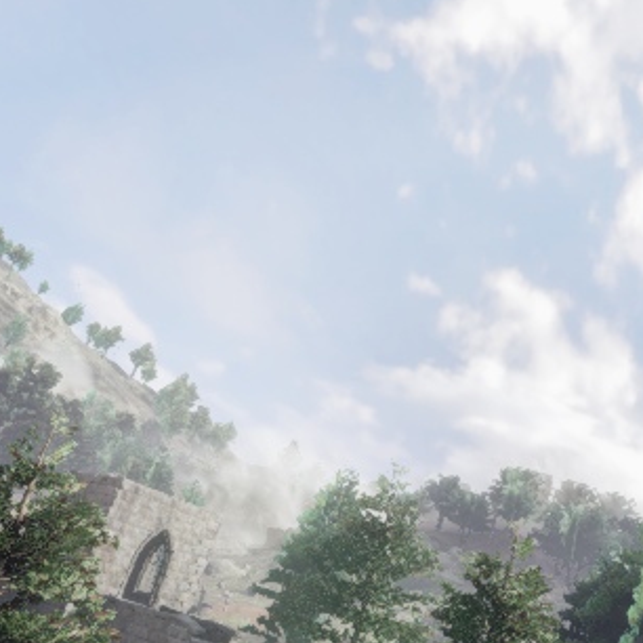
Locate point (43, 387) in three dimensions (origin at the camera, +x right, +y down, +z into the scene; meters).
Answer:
(-23.27, 6.26, 64.53)

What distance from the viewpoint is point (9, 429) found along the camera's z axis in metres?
63.0

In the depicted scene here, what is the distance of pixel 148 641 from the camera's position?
2641 cm

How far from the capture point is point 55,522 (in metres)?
17.0

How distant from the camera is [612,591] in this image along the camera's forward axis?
24.9m

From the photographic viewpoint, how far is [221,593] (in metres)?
67.1

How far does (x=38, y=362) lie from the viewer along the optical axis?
64760 mm

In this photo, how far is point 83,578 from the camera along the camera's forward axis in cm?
1780

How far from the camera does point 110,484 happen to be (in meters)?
30.8

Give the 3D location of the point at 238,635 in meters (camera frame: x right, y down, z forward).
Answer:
(-3.13, 13.09, 28.19)

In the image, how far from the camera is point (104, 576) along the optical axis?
97.2 feet

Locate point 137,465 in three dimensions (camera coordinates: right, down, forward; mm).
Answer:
(-17739, 15175, 72932)
